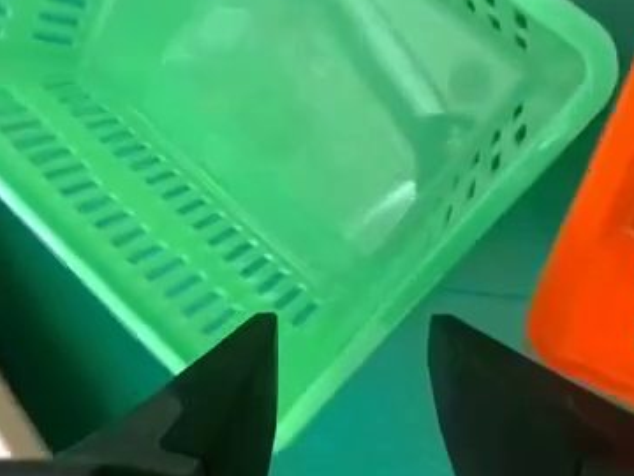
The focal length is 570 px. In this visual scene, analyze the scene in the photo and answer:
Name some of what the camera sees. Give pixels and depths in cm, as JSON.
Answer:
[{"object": "green basket", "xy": [254, 126], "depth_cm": 18.4}]

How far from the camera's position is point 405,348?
0.576ft

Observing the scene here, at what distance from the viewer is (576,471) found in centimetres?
6.1

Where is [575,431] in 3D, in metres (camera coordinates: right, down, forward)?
(0.028, 0.021, 0.062)

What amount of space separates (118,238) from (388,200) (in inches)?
3.15

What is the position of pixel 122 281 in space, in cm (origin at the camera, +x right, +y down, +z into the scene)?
(-5.4, 1.2, 15.7)

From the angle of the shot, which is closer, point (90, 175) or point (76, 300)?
point (90, 175)

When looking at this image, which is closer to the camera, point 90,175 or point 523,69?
point 523,69

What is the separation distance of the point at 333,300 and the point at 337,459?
0.060 metres

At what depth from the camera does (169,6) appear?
7.20 inches

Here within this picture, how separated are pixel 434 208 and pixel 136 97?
0.364 ft

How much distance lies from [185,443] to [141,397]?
19.1 centimetres

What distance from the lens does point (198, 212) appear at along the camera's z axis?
188mm

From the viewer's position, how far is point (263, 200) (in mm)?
189

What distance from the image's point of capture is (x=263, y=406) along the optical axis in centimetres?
8.1

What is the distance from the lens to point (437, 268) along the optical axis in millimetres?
113

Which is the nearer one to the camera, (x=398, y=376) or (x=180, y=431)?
(x=180, y=431)

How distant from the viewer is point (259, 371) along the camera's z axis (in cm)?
8.0
